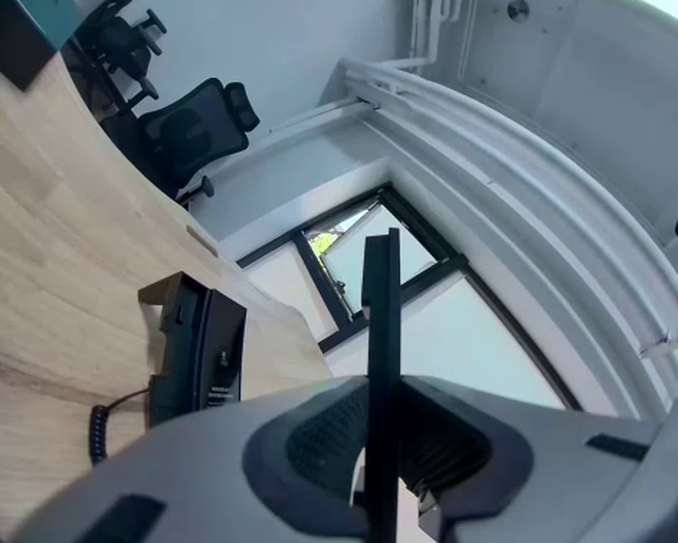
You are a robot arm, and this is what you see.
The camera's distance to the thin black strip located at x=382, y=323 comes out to 10.9 cm.
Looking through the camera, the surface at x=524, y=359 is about 94.2 cm away.
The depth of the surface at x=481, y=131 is 89.9 cm.
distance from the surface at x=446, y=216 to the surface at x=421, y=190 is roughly 26.7 cm
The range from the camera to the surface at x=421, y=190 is 133.8 cm.
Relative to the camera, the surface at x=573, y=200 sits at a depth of 59.2 cm.
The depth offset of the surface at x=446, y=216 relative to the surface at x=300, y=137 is -58.9 cm.
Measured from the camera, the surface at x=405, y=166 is 140.3 cm away.
